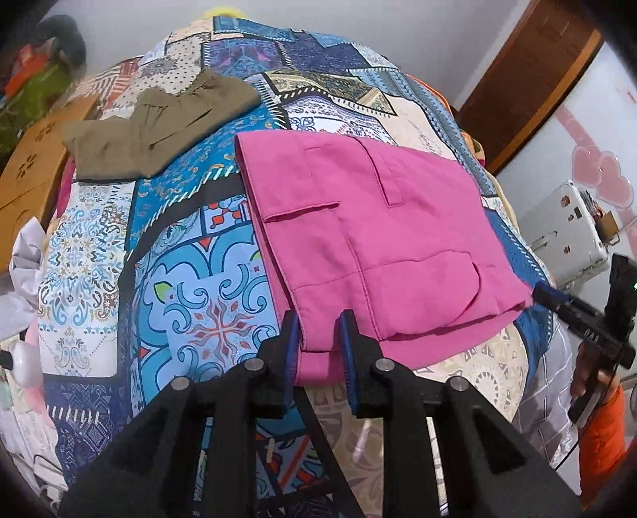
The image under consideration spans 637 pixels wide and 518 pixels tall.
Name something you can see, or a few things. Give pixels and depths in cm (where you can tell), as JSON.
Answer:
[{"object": "white case", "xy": [565, 231]}, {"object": "orange sleeve", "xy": [601, 438]}, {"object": "patterned bedspread", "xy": [191, 287], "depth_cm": 13.7}, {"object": "cardboard box", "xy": [28, 171]}]

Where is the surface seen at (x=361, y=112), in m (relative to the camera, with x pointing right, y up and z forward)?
(0.067, 0.227, 0.336)

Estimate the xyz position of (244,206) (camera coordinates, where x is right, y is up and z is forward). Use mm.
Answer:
(-53, 36, 166)

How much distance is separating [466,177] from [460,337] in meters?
0.265

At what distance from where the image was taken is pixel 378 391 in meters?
0.068

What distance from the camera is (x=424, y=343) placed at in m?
0.127

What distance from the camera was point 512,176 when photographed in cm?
103.8

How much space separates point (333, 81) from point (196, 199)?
0.330 m

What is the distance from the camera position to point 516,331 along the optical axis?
0.167 m

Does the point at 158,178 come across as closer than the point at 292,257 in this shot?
No

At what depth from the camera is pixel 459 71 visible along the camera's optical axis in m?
1.435

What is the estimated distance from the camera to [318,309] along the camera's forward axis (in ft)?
0.403

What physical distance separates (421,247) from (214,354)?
5.69 inches

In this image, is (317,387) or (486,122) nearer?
(317,387)

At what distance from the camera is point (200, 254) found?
0.148 metres

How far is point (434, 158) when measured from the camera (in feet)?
0.915

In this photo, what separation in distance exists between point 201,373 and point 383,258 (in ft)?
0.403

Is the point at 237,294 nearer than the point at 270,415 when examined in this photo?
No
